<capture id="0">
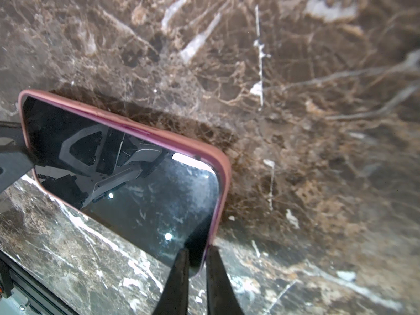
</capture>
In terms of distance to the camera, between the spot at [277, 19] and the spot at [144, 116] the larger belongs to the spot at [144, 116].
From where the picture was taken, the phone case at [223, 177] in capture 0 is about 8.1 cm away.
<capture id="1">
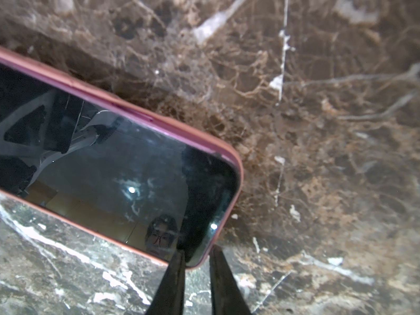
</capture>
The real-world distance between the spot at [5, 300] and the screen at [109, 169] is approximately 18.1 cm.
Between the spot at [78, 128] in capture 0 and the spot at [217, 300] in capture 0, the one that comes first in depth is the spot at [217, 300] in capture 0.
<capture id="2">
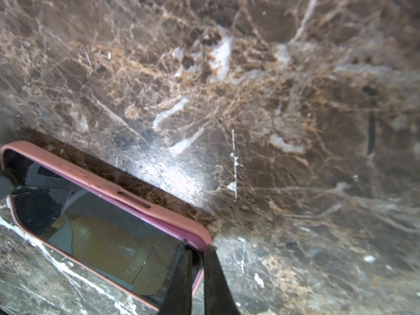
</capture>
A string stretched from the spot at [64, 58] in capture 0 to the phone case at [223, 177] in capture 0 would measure 11.9 cm.
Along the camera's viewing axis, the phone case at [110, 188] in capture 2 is 10.3 cm out.
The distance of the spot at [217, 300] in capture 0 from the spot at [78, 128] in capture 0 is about 10.8 cm.
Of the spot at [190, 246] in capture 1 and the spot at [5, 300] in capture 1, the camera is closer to the spot at [190, 246] in capture 1.
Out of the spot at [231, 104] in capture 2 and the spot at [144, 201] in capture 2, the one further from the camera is the spot at [144, 201] in capture 2.
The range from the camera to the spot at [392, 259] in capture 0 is 8.1 cm.
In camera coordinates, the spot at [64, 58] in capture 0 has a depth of 10.3 cm.
